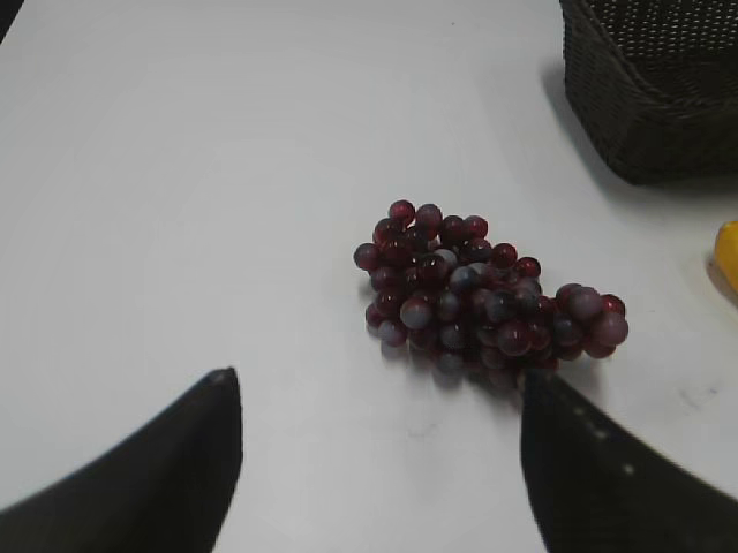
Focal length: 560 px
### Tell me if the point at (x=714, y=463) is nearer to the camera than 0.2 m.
no

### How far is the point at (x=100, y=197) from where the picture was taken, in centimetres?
approx. 45.1 cm

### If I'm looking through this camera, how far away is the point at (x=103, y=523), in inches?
approx. 2.6 in

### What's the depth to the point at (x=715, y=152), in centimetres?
approx. 42.1 cm

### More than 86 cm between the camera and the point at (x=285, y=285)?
no

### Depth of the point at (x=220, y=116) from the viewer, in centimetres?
approx. 51.0 cm

